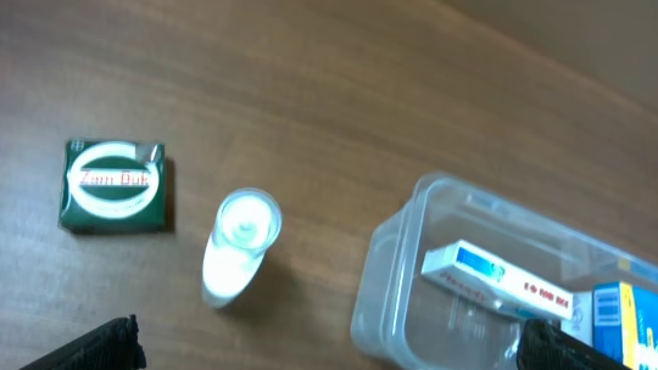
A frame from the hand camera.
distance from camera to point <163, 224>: 27.8 cm.
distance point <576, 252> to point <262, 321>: 25.3 cm.
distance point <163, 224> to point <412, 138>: 24.7 cm.
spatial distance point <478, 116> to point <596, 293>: 21.2 cm.
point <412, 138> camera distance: 40.2 cm.
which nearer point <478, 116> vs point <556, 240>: Point <556, 240>.
